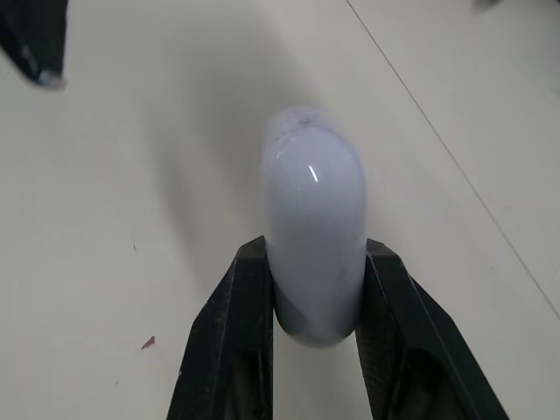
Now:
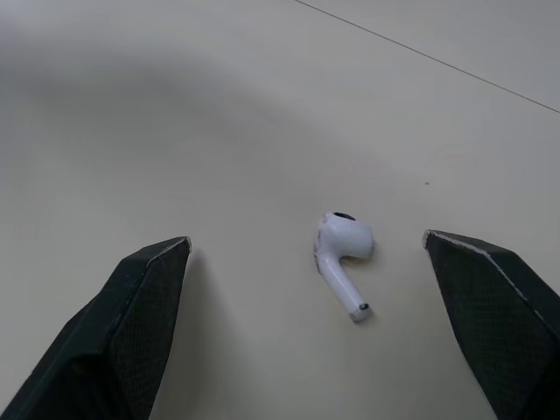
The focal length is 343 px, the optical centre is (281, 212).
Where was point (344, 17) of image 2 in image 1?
[392, 64]
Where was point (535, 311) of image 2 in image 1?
on the gripper
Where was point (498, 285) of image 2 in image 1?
on the gripper
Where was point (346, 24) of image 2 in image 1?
[392, 72]
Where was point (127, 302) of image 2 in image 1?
on the gripper
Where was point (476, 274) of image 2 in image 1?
on the gripper
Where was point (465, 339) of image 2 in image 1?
on the gripper
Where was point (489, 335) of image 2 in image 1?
on the gripper
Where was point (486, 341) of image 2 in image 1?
on the gripper
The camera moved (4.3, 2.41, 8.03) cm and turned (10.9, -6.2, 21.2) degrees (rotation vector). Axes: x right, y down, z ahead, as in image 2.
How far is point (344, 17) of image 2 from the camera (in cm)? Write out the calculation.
Match in image 1: (392, 64)
Lens distortion: small
With the camera's turn undone = (392, 64) rotated by (-10.9, 6.2, -21.2) degrees = (376, 97)
Disparity in y = 97 - 17 = 80 px
Pixels from centre = 97 - 212 = -115 px
Depth = (focal length * move down - pixels from centre * move ahead) / disparity = (343 * 2.41 - (-115) * 8.03) / 80 = (826.63 - (-923.45)) / 80 = 1750.08 / 80 = 21.9 cm
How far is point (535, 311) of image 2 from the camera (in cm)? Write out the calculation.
Match in image 1: it moves with the camera, so can't triangulate
Depth ~ 6.0 cm
